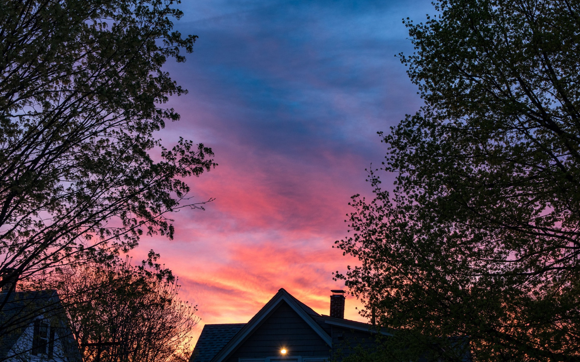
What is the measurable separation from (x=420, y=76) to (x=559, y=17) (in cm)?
308

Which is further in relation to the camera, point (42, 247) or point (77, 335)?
point (77, 335)

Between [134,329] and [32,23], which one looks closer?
[32,23]

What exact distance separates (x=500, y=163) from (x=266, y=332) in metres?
13.4

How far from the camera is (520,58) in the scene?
10321 mm

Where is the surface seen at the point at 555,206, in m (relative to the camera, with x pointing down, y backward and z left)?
(0.54, -10.19, -5.58)

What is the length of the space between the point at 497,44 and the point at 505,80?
1029mm

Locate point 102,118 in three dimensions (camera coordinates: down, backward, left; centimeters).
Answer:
(-117, -903, 351)

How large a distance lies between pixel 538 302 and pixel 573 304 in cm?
57

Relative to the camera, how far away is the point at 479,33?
10.9m

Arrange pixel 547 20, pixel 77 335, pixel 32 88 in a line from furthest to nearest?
pixel 77 335
pixel 547 20
pixel 32 88

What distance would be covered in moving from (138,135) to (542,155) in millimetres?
7768

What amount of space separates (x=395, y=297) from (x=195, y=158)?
5.29 metres

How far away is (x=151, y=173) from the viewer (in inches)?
367

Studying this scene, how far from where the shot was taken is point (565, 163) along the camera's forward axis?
9.83m

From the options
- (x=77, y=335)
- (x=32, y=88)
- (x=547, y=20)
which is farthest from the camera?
(x=77, y=335)

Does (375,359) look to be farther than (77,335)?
No

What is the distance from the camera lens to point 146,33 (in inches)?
374

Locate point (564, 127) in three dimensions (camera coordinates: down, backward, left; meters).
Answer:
(-1.10, -10.01, -5.67)

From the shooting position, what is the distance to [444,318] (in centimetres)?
985

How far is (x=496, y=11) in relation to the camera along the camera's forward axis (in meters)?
11.1

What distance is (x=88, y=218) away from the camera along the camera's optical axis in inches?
355

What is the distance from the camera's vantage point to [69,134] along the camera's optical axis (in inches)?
343
